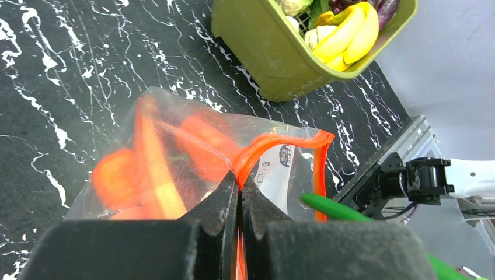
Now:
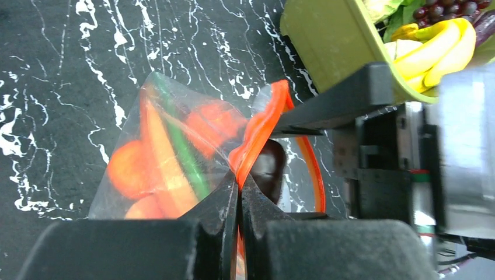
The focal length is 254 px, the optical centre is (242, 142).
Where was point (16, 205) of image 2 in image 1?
out of view
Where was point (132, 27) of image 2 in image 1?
[61, 48]
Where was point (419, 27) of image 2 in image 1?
[334, 14]
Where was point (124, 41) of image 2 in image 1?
[54, 63]
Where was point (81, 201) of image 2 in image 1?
[34, 230]
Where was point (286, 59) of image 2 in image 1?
[223, 59]
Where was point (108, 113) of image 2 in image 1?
[49, 137]
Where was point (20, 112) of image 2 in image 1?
out of view
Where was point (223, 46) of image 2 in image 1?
[158, 55]
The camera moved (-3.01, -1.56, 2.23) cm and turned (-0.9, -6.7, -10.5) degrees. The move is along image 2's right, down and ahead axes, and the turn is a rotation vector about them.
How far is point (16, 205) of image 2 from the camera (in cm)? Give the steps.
In image 1: out of view, so can't triangulate
Depth by eye ≈ 28.6 cm
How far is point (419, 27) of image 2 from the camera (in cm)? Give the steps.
In image 1: (334, 14)
Lens distortion: small
With the camera's turn undone = (334, 14) rotated by (0.9, 6.7, 10.5) degrees = (394, 24)
Shift in x = 394 - 419 = -25 px
Pixels from centre = 394 - 242 = 152 px
Depth = (focal length * move right - pixels from centre * move ahead) / shift = (254 * (-3.01) - 152 * 2.23) / (-25) = (-764.54 - 338.96) / (-25) = -1103.5 / (-25) = 44.1 cm
